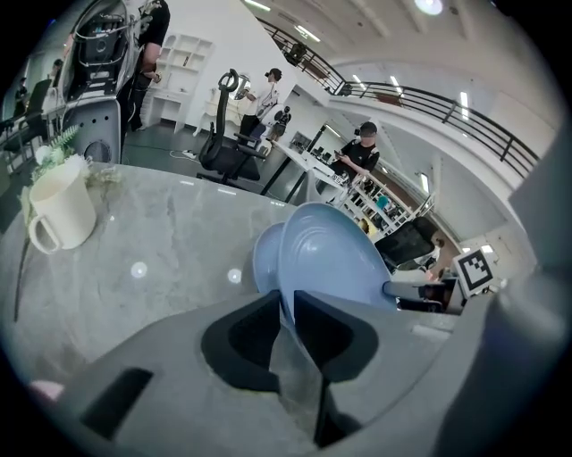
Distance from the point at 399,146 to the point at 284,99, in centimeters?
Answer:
Straight line: 363.1 cm.
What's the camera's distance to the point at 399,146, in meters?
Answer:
Its depth is about 3.085 m.
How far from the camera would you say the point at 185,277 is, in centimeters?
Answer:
Estimated at 15.8 cm.
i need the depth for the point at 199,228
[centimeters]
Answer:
It's 22.2 cm away.
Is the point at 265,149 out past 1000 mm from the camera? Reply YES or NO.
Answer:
YES
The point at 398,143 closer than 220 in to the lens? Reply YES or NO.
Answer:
YES
